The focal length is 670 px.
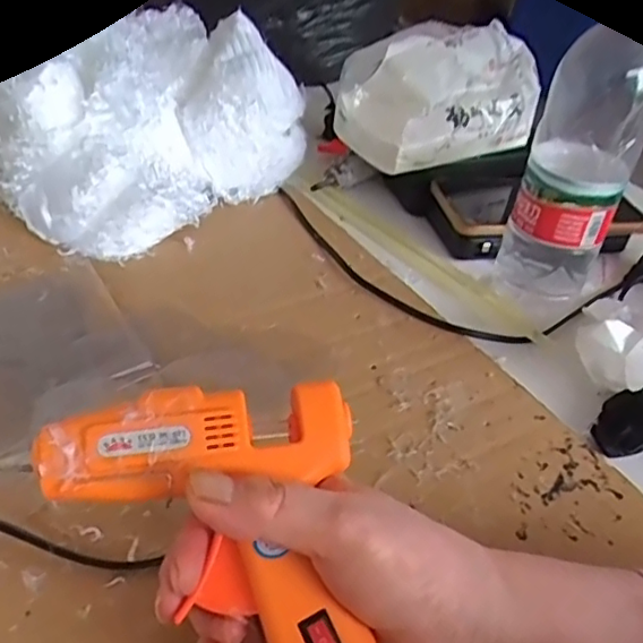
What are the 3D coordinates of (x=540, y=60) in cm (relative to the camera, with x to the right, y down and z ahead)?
(17.9, -21.3, 54.4)

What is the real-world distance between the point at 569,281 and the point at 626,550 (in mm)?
201

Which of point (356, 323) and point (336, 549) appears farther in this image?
point (356, 323)

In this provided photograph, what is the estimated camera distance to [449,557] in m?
0.233

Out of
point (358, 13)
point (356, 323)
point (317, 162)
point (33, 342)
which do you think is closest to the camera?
point (33, 342)

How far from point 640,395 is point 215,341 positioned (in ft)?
0.815

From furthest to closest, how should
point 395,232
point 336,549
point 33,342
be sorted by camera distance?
point 395,232
point 33,342
point 336,549

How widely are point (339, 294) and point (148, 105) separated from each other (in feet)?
0.685

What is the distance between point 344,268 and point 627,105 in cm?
20.9

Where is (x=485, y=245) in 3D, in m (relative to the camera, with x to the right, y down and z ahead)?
(0.128, -0.060, 0.521)

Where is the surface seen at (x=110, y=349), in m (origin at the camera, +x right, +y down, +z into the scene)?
(-0.125, 0.016, 0.394)

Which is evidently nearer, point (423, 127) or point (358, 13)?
point (423, 127)

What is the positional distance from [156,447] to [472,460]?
0.186 metres

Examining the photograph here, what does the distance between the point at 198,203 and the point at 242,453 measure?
29.1cm

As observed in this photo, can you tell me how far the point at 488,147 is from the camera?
0.563 m

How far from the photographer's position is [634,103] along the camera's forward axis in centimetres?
39.1

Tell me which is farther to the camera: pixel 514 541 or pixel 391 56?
pixel 391 56

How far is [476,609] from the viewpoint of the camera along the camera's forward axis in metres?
0.230

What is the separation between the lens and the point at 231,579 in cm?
23.7

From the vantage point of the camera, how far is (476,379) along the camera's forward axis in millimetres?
411

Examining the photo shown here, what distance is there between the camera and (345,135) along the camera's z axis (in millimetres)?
561

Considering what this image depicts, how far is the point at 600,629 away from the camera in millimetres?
232

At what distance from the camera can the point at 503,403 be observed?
390mm
